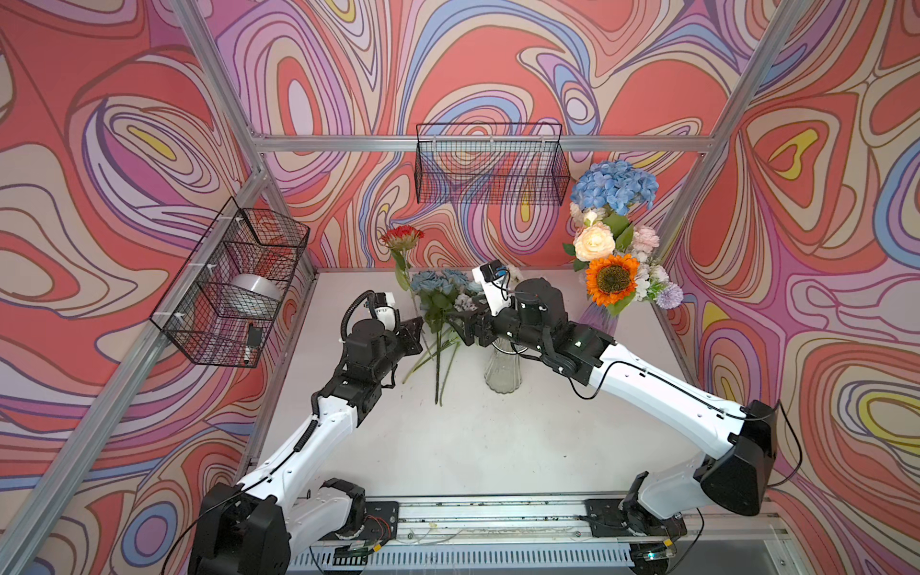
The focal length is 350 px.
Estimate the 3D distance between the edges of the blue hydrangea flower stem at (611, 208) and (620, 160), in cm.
12.2
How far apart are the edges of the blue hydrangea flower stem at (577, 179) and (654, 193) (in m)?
0.170
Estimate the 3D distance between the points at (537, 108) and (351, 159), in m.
0.519
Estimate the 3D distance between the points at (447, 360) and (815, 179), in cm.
88.9
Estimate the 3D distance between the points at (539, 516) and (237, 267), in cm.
88.2
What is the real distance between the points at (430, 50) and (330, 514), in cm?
96.1
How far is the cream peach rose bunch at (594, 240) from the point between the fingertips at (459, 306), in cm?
31.2
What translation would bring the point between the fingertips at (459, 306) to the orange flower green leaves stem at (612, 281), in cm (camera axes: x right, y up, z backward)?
29.6, 5.0, 2.7
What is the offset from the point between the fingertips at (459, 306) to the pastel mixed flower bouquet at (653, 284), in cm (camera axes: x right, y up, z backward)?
43.5, 4.9, -8.2
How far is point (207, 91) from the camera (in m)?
0.784
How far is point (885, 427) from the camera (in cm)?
56.2
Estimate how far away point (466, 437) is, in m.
0.868
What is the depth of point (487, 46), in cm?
79.7
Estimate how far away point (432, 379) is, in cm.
96.7
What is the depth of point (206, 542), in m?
0.399
